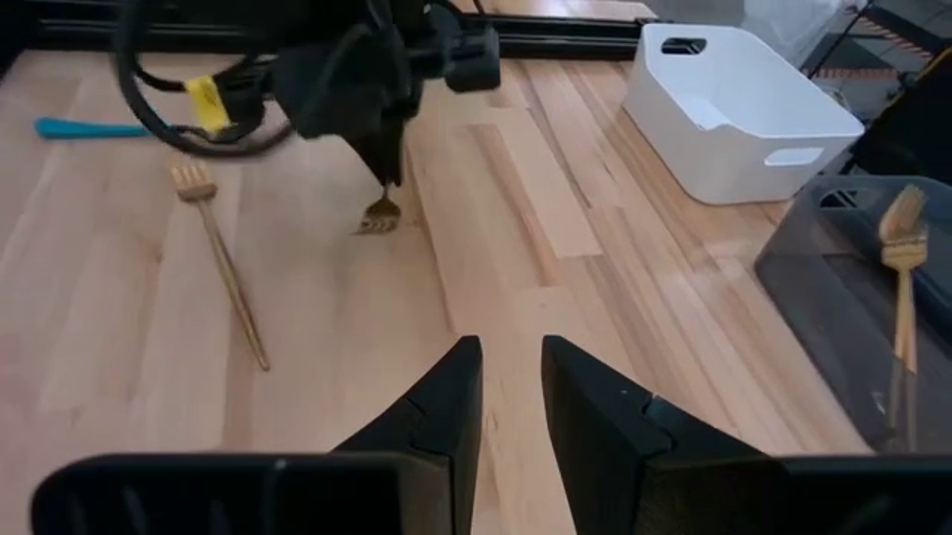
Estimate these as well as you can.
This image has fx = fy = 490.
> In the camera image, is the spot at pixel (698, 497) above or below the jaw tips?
The spot at pixel (698, 497) appears below the jaw tips in the camera image.
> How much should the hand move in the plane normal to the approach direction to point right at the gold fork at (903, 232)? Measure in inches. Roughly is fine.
To line the gripper up with the gold fork at (903, 232) in its own frame, it should move 12 in to the right and 2 in down.
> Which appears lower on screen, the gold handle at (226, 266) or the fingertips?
The fingertips are lower in the frame.
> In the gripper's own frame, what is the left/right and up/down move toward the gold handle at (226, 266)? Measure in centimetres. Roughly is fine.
It's 17 cm to the left and 5 cm down in the gripper's frame.
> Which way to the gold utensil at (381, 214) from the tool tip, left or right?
Left!
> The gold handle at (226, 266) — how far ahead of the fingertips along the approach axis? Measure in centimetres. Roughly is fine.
The gold handle at (226, 266) is 20 cm ahead.
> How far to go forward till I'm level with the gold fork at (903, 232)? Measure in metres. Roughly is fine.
It's 0.26 m.
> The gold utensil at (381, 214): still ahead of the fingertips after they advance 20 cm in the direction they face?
yes
